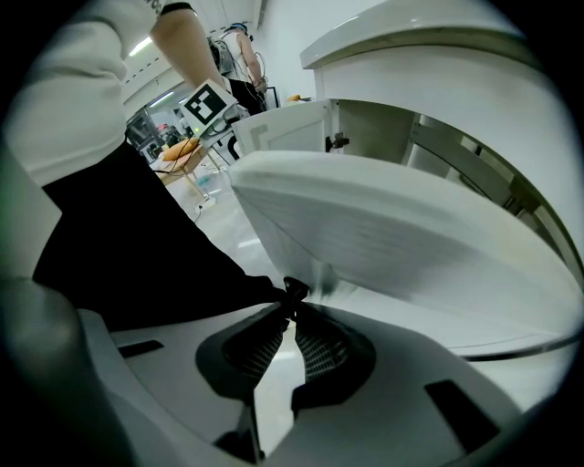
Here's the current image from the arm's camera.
depth of the spot at [222, 136]	8.2 inches.
greater camera distance (the spot at [213, 120], the spot at [227, 160])	The spot at [227, 160].
the spot at [288, 351] depth	18.9 inches.
the spot at [262, 252] camera range	32.2 inches.
the spot at [286, 357] depth (from camera)	18.3 inches.
depth at the spot at [273, 272]	28.6 inches.
the spot at [273, 272] ↔ the spot at [227, 160] distance	23.7 inches.
